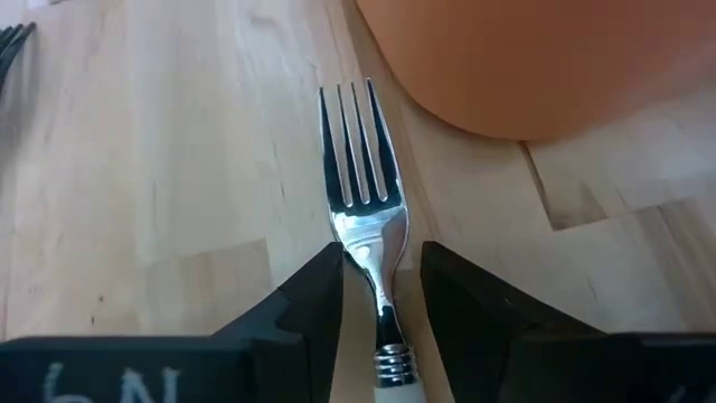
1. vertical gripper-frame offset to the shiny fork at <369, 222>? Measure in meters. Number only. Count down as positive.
-0.013
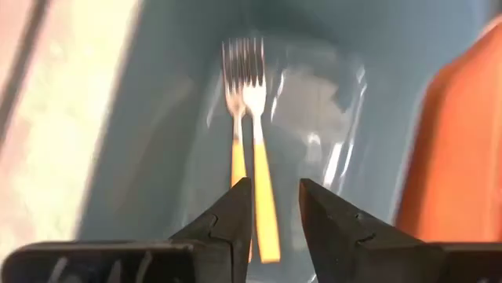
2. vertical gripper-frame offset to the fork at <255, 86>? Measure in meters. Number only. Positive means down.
-0.024
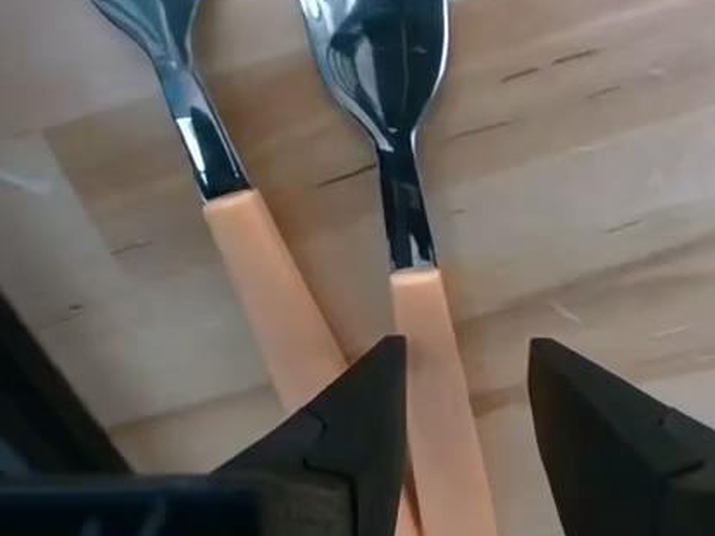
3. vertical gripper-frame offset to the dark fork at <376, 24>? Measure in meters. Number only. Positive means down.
-0.061
